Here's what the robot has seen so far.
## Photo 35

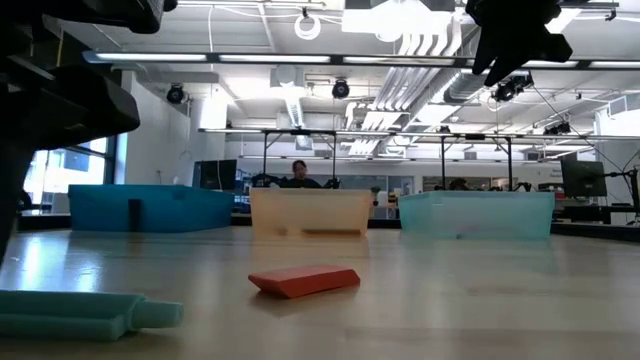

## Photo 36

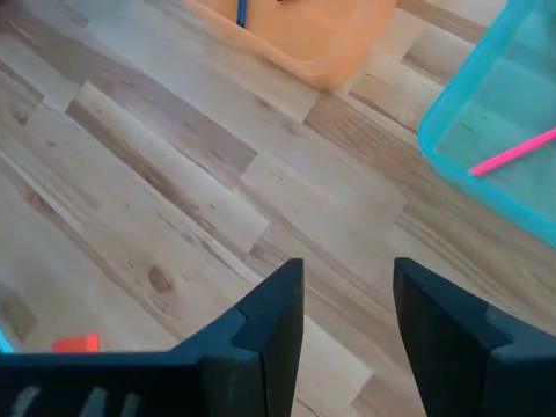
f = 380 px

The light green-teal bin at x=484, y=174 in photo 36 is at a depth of 0.28m.
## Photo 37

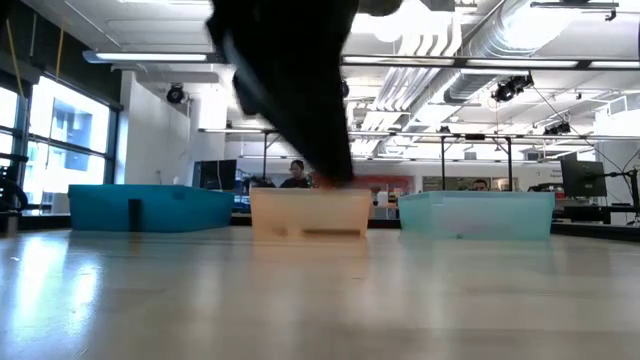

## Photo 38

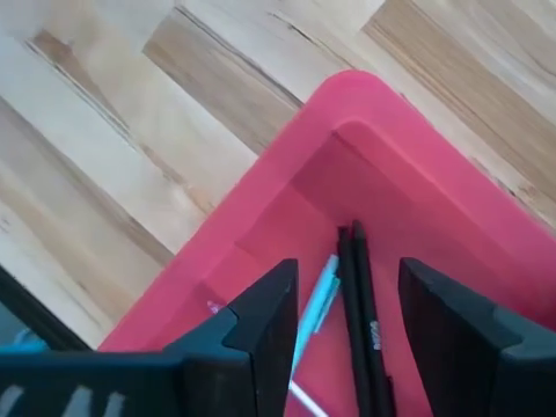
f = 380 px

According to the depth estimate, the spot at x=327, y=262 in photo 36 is 0.32m from the camera.
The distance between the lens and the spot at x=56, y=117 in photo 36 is 0.45m.
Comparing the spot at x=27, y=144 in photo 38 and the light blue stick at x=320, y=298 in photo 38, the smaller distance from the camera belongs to the light blue stick at x=320, y=298 in photo 38.
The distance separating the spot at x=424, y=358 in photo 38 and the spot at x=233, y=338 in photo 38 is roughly 0.05m.
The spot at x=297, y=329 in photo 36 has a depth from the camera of 0.09m.
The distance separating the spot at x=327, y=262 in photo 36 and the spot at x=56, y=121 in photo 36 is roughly 0.35m.
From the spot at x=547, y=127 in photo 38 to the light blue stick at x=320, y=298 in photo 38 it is 0.17m.
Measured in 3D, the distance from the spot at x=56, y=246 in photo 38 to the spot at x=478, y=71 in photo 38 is 0.30m.
